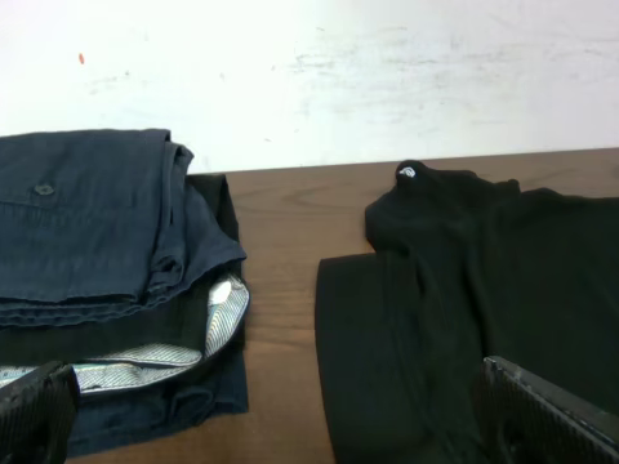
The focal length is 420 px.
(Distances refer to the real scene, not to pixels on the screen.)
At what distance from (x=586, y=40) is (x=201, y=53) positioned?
497 millimetres

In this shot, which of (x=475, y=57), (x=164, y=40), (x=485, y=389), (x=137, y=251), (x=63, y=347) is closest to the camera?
(x=485, y=389)

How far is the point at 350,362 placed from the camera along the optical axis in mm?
305

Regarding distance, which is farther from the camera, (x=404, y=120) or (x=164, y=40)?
(x=404, y=120)

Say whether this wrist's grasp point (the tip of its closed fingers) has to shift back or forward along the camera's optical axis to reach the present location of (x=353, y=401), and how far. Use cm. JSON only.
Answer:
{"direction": "forward", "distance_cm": 18.2}

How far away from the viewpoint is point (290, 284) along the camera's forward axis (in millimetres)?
383

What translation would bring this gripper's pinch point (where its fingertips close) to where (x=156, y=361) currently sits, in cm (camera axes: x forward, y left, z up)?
(13.8, 7.9, -4.0)

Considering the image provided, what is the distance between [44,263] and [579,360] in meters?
0.375

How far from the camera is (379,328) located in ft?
1.095

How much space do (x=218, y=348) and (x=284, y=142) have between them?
1.253 ft

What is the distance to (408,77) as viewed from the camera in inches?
22.16

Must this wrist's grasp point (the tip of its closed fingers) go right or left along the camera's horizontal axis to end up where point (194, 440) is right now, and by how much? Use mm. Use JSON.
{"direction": "left", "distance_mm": 63}

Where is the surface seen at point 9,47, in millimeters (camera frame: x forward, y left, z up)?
(473, 361, 224)

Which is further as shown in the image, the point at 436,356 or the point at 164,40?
the point at 164,40

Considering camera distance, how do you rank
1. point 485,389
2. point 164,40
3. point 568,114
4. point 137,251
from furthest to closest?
point 568,114, point 164,40, point 137,251, point 485,389

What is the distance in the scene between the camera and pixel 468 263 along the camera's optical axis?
1.300 ft

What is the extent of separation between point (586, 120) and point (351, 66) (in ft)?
1.170

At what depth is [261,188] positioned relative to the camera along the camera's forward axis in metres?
0.553

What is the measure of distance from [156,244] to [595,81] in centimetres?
62.5

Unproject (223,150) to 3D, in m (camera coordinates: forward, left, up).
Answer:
(0.580, 0.121, 0.115)

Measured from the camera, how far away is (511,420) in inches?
3.27

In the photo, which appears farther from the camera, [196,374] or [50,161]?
[50,161]

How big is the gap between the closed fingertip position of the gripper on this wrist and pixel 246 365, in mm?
221

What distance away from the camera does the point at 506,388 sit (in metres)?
0.085

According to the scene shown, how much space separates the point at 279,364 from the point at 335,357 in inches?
1.65

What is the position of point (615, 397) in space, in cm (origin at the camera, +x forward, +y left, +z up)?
(28.2, -19.6, -10.6)

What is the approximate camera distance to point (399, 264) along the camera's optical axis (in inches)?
15.68
